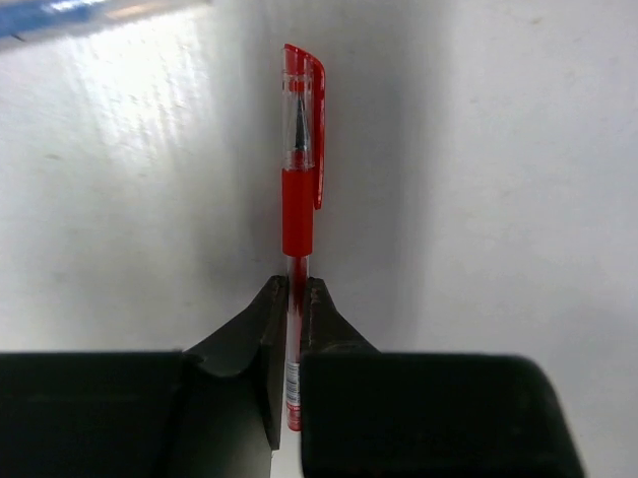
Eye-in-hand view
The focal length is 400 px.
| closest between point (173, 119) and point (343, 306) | point (173, 119) |
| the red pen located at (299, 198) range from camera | 128 mm |
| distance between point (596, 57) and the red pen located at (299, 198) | 115 mm |
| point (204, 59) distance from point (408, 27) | 64 mm |
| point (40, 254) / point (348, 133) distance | 110 mm |
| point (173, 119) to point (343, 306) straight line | 93 mm |
